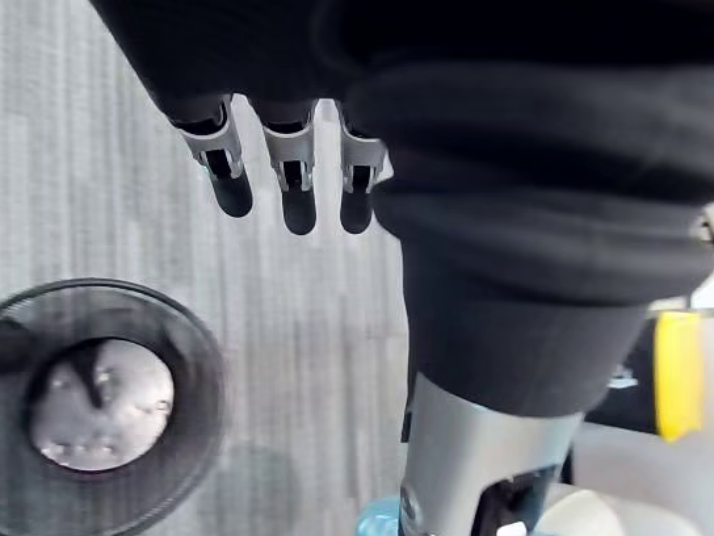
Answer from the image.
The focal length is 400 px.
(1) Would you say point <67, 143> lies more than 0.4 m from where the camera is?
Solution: Yes
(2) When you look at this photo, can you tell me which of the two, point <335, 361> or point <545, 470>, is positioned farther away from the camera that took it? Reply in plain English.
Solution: It would be point <335, 361>.
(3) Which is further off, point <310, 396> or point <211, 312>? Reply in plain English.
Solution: Point <310, 396> sits farther back.
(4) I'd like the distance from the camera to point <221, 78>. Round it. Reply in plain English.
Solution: About 0.08 m from the camera.
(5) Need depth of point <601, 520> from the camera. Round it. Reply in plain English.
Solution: I'd estimate 0.71 m.
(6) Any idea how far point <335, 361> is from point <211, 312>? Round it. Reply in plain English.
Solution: Roughly 0.26 m.
